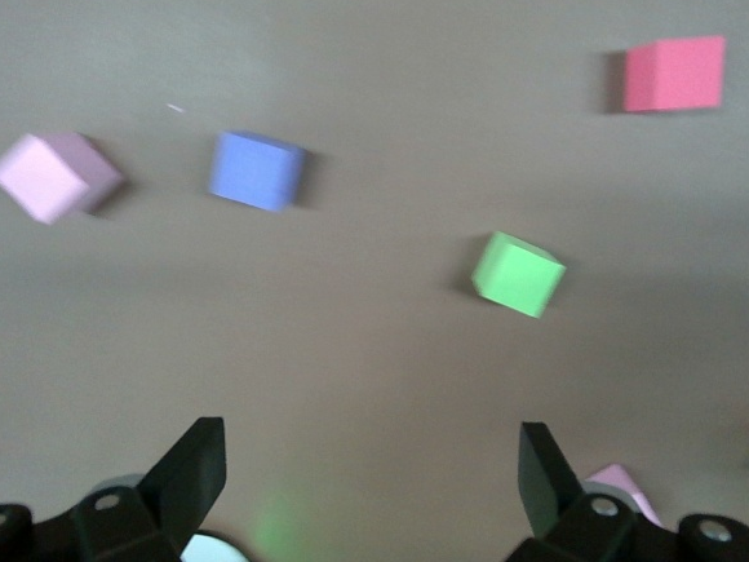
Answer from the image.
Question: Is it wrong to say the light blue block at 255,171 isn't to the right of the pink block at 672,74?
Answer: no

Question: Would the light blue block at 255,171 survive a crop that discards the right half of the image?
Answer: yes

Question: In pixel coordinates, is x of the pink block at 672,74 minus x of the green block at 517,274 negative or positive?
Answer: positive

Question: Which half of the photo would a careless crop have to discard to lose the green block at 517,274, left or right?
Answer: right

